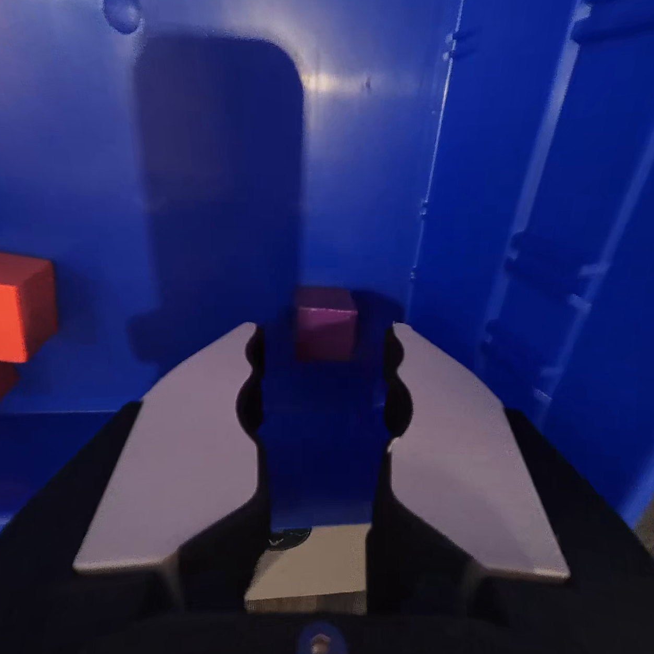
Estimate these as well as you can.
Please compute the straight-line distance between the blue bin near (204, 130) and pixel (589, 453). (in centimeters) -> approx. 13.2 cm
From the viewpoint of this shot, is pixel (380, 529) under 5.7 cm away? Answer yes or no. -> no
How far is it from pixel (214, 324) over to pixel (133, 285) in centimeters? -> approx. 3.0 cm
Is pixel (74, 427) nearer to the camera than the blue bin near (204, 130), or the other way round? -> the blue bin near (204, 130)
